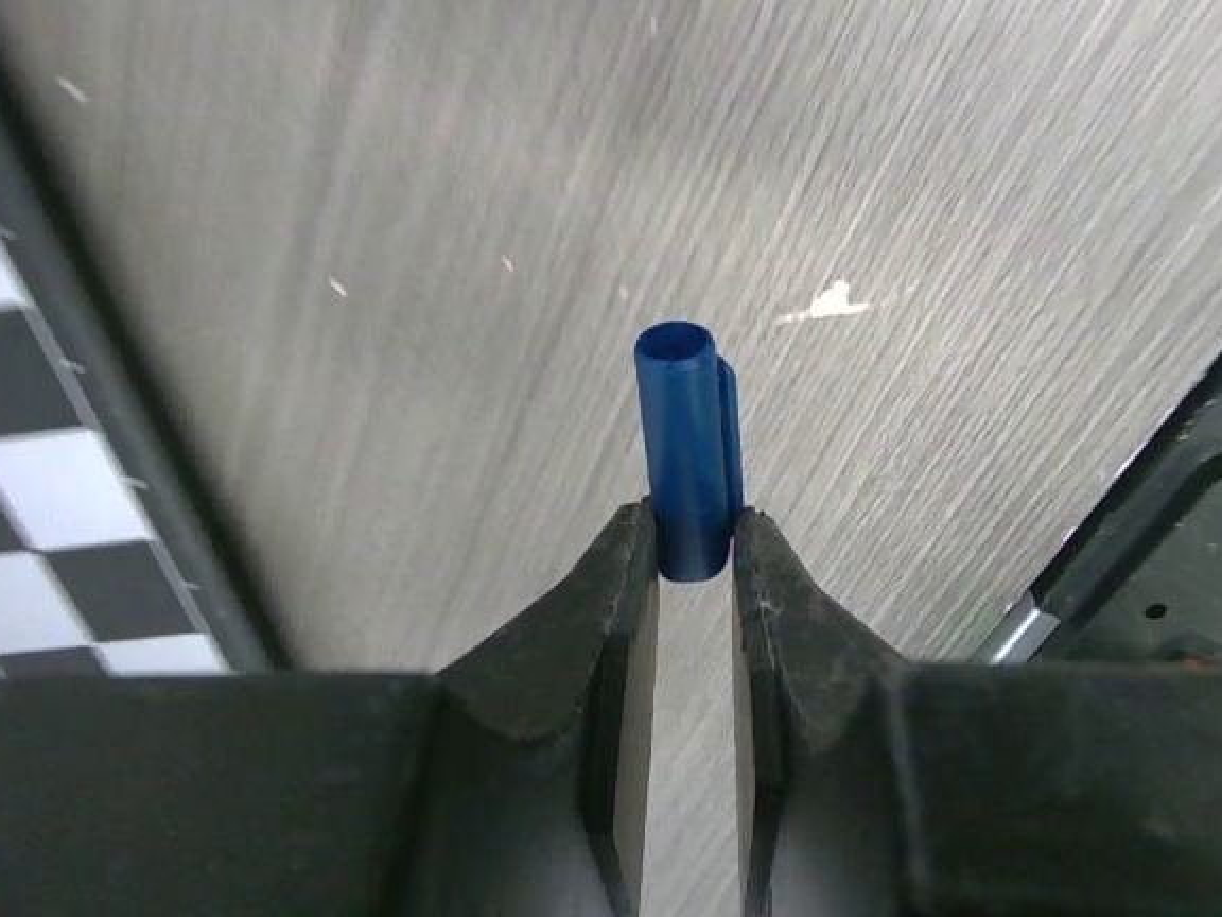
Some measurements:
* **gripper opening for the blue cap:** 0.014 meters
